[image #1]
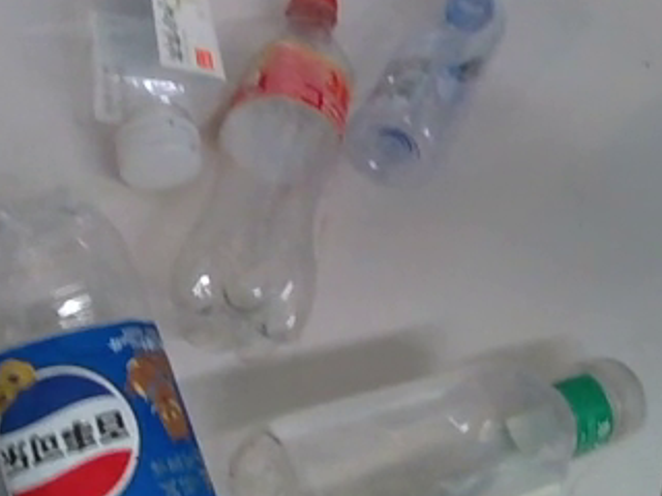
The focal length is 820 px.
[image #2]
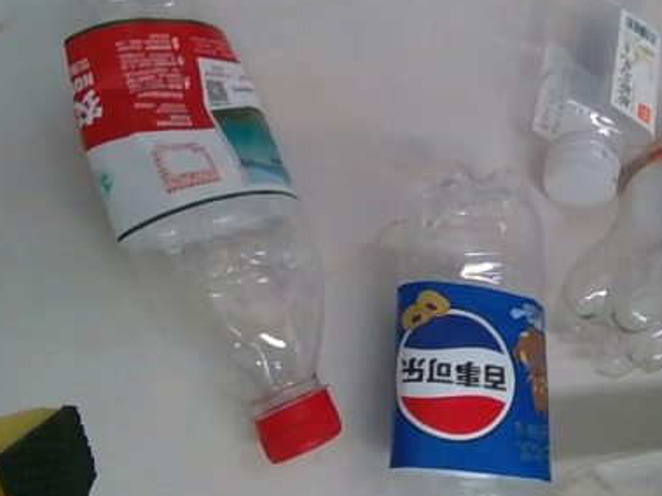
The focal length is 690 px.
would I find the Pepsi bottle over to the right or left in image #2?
Right

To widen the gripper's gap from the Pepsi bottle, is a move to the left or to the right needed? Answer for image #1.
Right

